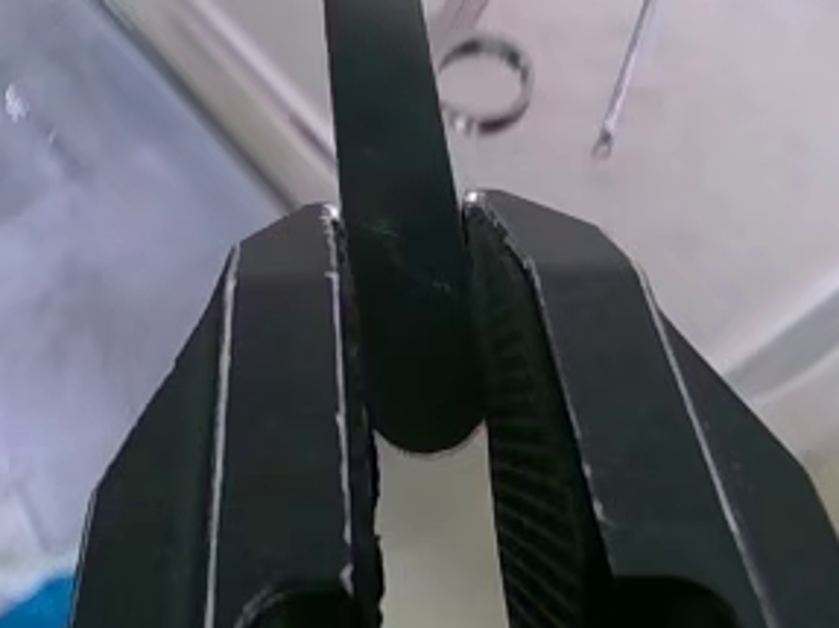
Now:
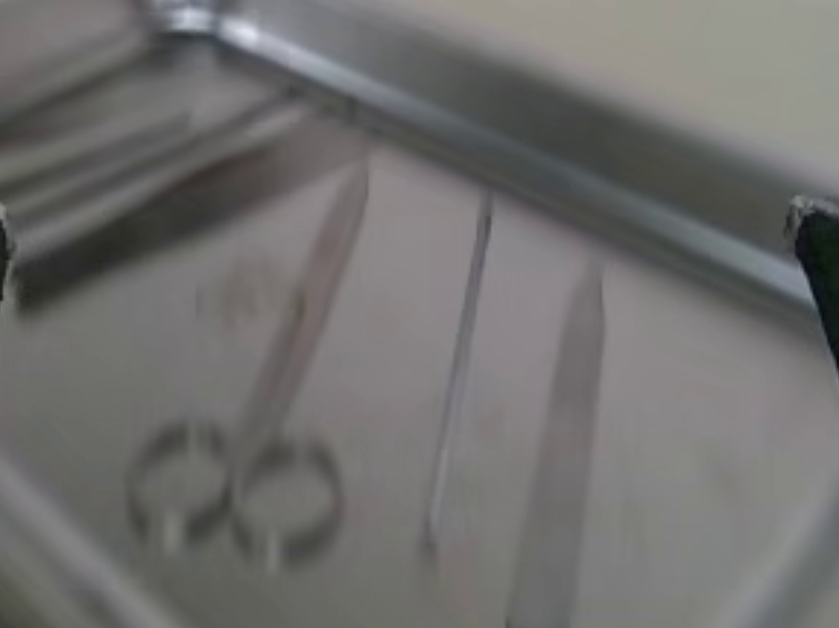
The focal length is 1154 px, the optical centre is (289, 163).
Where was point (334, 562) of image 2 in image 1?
[517, 142]
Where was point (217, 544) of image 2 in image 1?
hidden
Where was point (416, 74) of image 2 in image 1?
out of view
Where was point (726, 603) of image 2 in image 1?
out of view
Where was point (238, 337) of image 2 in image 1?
out of view
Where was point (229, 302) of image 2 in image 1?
out of view
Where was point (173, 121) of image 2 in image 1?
out of view
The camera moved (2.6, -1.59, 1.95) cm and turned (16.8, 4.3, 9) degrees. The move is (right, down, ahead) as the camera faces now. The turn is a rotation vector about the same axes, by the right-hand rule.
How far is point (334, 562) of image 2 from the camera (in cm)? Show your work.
In image 1: (517, 142)
Lens distortion: small
Without the rotation = (517, 142) rotated by (-16.8, -4.3, -9) degrees = (455, 455)
Shift in x = 455 - 334 = 121 px
Pixels from centre = 455 - 289 = 166 px
Depth = (focal length × move right - pixels from centre × move ahead) / shift = (1154 × 2.6 - 166 × 1.95) / 121 = (3000.4 - 323.7) / 121 = 2676.7 / 121 = 22.1 cm
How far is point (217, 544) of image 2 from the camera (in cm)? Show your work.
In image 1: hidden, so can't triangulate
Depth by eye ≈ 22.6 cm
